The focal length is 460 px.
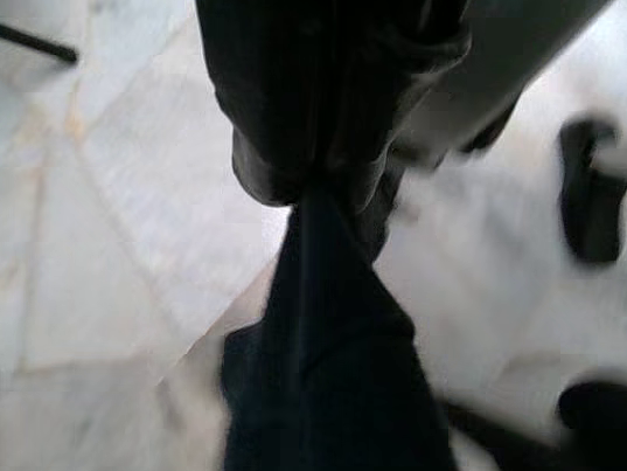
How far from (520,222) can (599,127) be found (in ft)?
0.48

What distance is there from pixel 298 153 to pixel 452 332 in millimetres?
506

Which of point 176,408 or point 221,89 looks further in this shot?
point 176,408

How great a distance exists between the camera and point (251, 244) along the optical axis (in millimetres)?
561

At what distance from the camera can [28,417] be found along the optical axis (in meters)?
0.55

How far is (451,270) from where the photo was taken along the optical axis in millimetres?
541

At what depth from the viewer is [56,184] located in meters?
0.58

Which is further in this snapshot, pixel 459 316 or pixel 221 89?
pixel 459 316

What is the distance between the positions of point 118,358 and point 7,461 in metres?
0.18

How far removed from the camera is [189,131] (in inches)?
22.86

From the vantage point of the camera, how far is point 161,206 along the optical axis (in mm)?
571

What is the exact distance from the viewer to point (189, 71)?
0.59 metres

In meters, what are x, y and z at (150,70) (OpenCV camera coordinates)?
(-0.212, -0.214, 0.592)

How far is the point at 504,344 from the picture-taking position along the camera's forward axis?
1.754ft

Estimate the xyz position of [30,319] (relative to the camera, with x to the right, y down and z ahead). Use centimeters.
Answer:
(-34.9, 10.4, 56.2)

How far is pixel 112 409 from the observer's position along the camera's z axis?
54.3 centimetres

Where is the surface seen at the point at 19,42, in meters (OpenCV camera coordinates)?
(-0.355, -0.232, 0.543)

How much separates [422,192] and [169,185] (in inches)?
12.11

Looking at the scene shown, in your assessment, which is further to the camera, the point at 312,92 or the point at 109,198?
the point at 109,198

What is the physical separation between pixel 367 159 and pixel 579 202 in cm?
55.8

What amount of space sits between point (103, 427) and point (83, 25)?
513 millimetres
